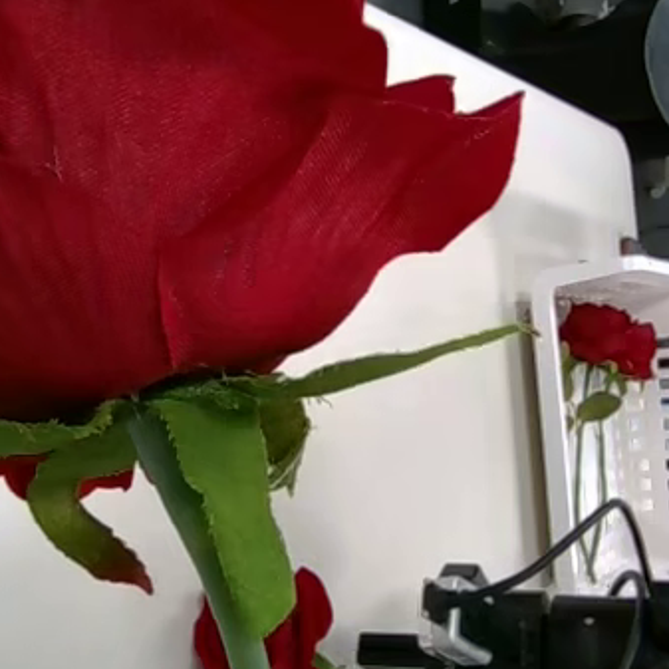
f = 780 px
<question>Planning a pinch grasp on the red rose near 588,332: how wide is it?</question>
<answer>6.4 centimetres</answer>
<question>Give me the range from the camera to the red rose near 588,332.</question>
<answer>82.6 centimetres</answer>
